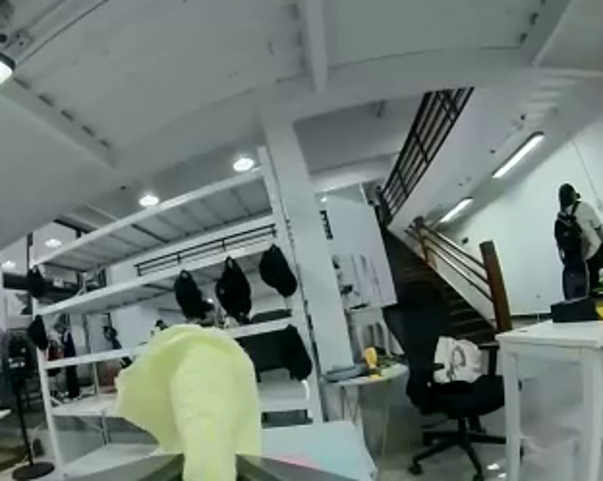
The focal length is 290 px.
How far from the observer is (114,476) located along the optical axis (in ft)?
0.19

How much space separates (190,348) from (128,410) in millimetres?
43

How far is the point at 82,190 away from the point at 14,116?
111.8 cm

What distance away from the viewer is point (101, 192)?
7.915ft

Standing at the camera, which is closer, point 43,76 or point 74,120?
point 43,76

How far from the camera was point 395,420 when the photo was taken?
90.68 inches

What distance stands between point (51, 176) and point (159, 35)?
1.72 m

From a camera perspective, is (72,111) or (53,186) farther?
(53,186)

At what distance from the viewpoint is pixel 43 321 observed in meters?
1.51

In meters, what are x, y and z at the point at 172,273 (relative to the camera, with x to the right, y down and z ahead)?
(-0.718, 0.171, 1.537)

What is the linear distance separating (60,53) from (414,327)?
2.75 metres

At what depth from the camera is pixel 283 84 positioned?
2392mm

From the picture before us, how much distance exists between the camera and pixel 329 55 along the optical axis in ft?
7.40

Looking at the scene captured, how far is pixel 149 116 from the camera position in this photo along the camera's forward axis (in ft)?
7.29

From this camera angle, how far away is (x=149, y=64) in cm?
180.7

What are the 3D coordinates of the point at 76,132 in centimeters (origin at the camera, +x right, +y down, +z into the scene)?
(-171.6, -98.3, 190.1)

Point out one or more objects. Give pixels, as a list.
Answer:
- cloth [196, 456]

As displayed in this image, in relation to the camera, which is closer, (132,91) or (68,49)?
(68,49)
